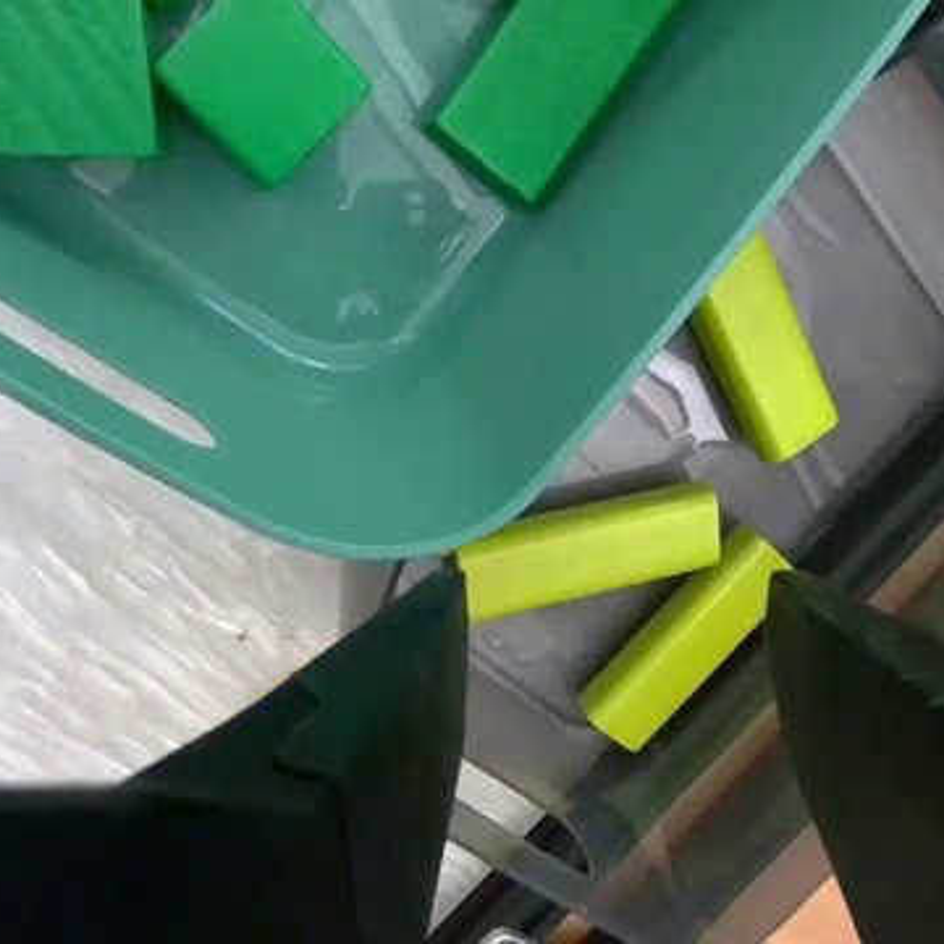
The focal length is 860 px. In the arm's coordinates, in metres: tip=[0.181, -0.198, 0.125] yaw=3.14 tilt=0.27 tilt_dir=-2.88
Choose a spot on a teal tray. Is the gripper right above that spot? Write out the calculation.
Teal tray: at (386, 331)
Spot straight below the gripper: (511, 491)
Offset right in the picture: about -0.015 m
Offset up in the picture: about 0.020 m
Picture right, in the arm's axes = (cos(yaw), sin(yaw)) = (cos(3.14), sin(3.14)) = (-1.000, 0.002)
Picture up, in the arm's axes = (-sin(yaw), cos(yaw)) = (-0.002, -1.000)
Move = offset right * picture right + offset up * picture up = -0.015 * (-1.000, 0.002) + 0.020 * (-0.002, -1.000) = (0.015, -0.020) m
Goal = tip + move = (0.181, -0.198) + (0.015, -0.020) = (0.196, -0.218) m
Distance to move = sqrt(0.015^2 + (-0.020)^2) = 0.025 m
Lined up (within 0.02 m)? 0.025 >= 0.02, so no
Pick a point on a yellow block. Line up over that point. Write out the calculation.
Yellow block: at (696, 630)
Spot straight below the gripper: (511, 491)
Offset right in the picture: about 0.074 m
Offset up in the picture: about -0.073 m
Picture right, in the arm's axes = (cos(yaw), sin(yaw)) = (cos(3.14), sin(3.14)) = (-1.000, 0.002)
Picture up, in the arm's axes = (-sin(yaw), cos(yaw)) = (-0.002, -1.000)
Move = offset right * picture right + offset up * picture up = 0.074 * (-1.000, 0.002) + (-0.073) * (-0.002, -1.000) = (-0.074, 0.073) m
Goal = tip + move = (0.181, -0.198) + (-0.074, 0.073) = (0.107, -0.125) m
Distance to move = sqrt((-0.074)^2 + 0.073^2) = 0.104 m
Lined up before moving (within 0.02 m)? 0.104 >= 0.02, so no
